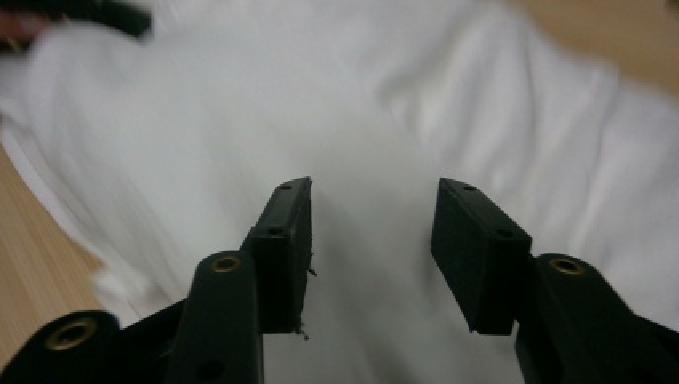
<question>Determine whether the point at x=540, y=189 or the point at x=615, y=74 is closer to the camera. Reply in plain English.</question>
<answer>The point at x=540, y=189 is nearer.</answer>
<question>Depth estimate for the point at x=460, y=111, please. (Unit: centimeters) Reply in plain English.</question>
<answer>Roughly 20.7 cm from the viewpoint.</answer>
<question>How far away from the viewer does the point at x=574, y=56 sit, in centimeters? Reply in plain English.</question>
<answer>Approximately 24.1 cm.</answer>
